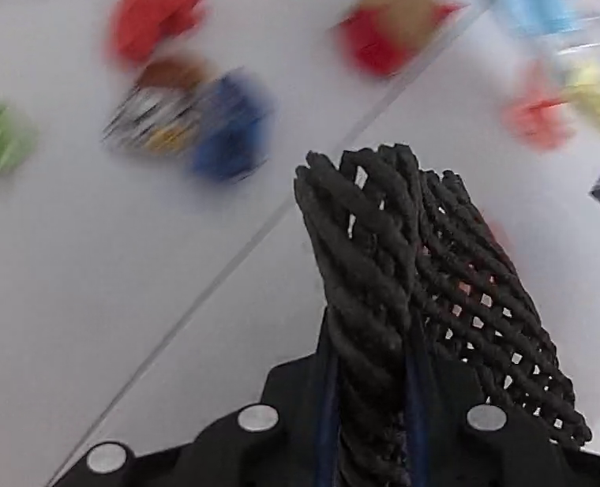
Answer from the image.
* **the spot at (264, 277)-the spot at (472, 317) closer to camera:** spot at (472, 317)
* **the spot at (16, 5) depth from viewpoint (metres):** 0.289
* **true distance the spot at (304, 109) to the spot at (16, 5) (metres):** 0.239
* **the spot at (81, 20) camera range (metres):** 0.292
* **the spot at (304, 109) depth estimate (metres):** 0.296
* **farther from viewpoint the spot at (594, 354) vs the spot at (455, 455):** spot at (594, 354)
